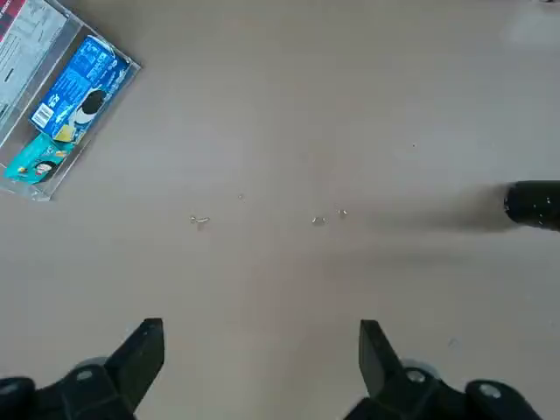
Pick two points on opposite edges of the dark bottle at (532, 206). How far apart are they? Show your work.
Real size ≈ 8.1 cm
Endpoints: (532, 181), (532, 227)
Size in pixels = 227 - 181 = 46 px
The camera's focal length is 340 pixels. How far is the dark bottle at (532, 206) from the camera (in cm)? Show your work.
Depth = focal length · real size / size in pixels = 340 · 8.1 / 46 = 59.9 cm
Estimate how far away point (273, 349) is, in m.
0.680
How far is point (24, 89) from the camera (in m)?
0.538
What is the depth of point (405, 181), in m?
0.645
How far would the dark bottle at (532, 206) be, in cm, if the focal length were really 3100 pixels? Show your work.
Depth = focal length · real size / size in pixels = 3100 · 8.1 / 46 = 545.9 cm
